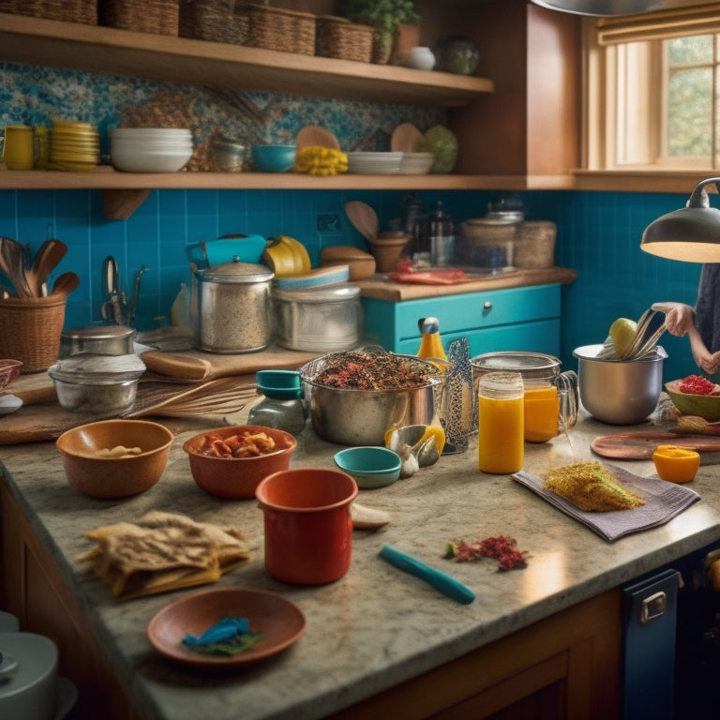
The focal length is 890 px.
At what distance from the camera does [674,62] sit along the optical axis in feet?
13.8

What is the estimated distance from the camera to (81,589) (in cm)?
130

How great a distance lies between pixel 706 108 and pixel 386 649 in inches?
145

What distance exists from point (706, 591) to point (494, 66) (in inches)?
128

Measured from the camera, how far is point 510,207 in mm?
4535

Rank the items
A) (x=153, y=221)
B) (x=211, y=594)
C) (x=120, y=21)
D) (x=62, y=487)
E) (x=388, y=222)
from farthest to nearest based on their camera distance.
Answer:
(x=388, y=222)
(x=153, y=221)
(x=120, y=21)
(x=62, y=487)
(x=211, y=594)

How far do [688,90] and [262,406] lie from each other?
310cm

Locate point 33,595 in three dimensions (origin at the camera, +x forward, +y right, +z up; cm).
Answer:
(178, -65, -47)

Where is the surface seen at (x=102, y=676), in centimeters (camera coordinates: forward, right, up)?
(134, -39, -48)

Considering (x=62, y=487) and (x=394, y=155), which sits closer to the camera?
(x=62, y=487)

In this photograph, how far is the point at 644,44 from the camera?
14.0ft

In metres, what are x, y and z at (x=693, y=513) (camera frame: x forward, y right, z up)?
(1.60, 0.60, -0.28)

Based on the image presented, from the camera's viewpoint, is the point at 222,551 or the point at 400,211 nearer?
the point at 222,551

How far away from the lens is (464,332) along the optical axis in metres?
4.00

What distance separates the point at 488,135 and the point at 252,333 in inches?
68.8

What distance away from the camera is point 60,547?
143 cm

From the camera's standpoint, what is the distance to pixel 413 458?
5.88 ft

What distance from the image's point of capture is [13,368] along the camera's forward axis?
2197 millimetres

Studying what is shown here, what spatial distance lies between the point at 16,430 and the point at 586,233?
325cm

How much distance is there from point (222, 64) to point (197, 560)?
2.53 m

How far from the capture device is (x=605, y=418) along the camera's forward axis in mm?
2150

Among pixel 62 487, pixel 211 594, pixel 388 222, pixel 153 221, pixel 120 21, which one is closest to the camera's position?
pixel 211 594

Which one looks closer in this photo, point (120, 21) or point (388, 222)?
point (120, 21)
